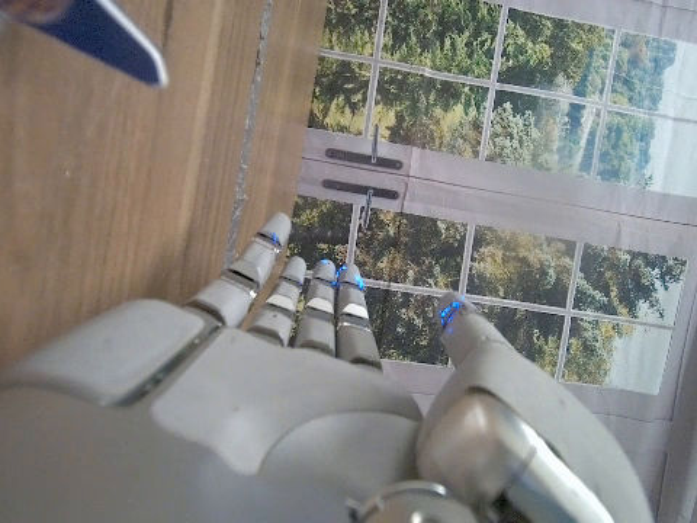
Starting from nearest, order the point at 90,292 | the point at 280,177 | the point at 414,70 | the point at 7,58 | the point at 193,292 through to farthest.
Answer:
the point at 7,58 → the point at 90,292 → the point at 193,292 → the point at 280,177 → the point at 414,70

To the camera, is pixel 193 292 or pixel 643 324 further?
pixel 643 324

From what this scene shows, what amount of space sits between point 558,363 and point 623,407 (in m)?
0.15

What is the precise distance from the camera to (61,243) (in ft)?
0.37

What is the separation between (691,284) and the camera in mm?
543

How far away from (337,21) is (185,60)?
0.46 m

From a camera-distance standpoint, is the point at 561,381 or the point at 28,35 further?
the point at 561,381

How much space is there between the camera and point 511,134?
53.5 centimetres

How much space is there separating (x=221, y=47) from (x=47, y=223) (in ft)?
0.47

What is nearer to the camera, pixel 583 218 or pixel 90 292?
pixel 90 292

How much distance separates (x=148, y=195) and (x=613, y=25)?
2.398 ft

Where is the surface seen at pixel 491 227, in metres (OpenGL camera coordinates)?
(0.244, 0.053, -0.540)

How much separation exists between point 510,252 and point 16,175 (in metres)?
0.58

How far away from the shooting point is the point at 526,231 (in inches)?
21.29

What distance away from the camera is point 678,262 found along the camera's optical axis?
54.2 cm

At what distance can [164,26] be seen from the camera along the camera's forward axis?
0.480ft

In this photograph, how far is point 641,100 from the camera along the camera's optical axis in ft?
1.75

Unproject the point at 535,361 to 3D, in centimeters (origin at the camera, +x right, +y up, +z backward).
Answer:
(32.9, -16.2, -54.8)

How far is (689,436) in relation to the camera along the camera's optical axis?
1.801 ft

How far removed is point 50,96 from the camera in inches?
3.97

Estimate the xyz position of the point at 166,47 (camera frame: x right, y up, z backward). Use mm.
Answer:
(-79, 86, -150)

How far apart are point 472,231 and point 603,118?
0.28m

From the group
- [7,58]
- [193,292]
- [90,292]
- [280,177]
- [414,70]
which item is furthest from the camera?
[414,70]
